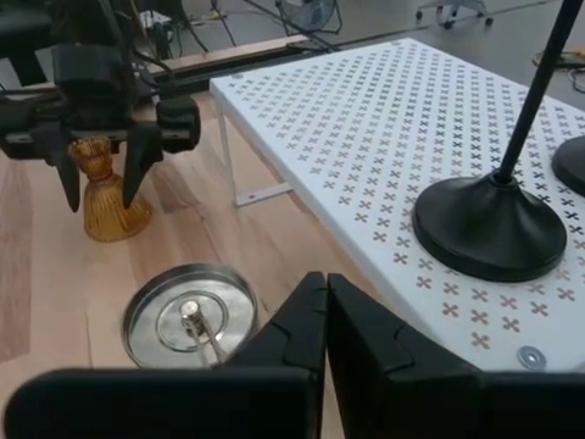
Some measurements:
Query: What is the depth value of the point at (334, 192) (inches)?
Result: 8.7 inches
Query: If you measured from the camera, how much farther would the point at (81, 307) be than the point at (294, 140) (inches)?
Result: 2.7 inches
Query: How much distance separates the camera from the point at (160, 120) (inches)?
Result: 14.4 inches
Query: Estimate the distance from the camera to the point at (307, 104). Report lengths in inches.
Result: 12.0 inches
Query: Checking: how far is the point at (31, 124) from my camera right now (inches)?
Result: 13.5 inches
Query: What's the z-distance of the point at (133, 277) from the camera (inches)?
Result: 14.1 inches
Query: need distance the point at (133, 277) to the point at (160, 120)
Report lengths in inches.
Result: 5.7 inches
